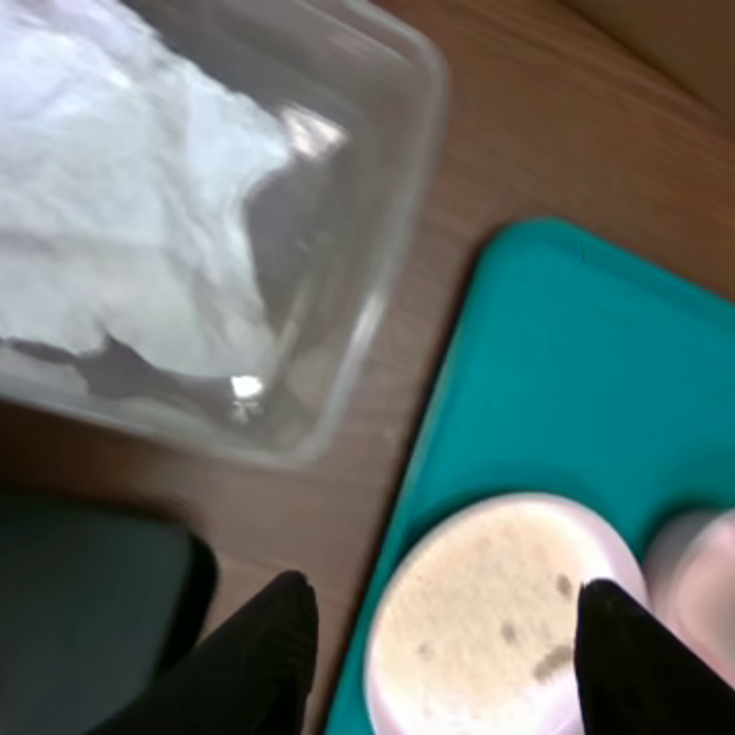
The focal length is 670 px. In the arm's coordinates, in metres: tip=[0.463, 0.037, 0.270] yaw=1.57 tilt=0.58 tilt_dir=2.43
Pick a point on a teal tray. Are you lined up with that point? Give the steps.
Teal tray: at (635, 401)
Where the gripper would land: (241, 420)
Offset right in the image ~ 0.252 m
Offset up in the image ~ 0.004 m
Image right, in the arm's axes = (cos(yaw), sin(yaw)) = (cos(1.57), sin(1.57)) = (0.001, 1.000)
Image up, in the arm's axes = (-sin(yaw), cos(yaw)) = (-1.000, 0.001)
Move = offset right * image right + offset up * image up = 0.252 * (0.001, 1.000) + 0.004 * (-1.000, 0.001) = (-0.004, 0.252) m
Goal = tip + move = (0.463, 0.037) + (-0.004, 0.252) = (0.459, 0.289) m
Length of the move = sqrt((-0.004)**2 + 0.252**2) = 0.252 m
Lined up (within 0.02 m)? 0.252 >= 0.02, so no
